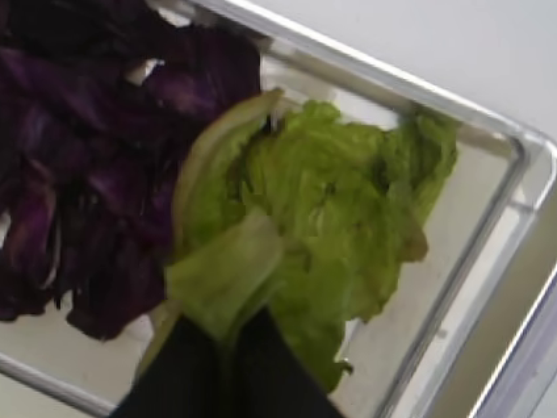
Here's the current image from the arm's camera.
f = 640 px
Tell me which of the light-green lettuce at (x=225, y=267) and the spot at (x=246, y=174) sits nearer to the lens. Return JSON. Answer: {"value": "light-green lettuce at (x=225, y=267)"}
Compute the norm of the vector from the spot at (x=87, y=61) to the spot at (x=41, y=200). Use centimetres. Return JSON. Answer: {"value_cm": 5.1}
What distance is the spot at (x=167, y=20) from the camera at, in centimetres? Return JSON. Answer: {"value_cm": 22.1}
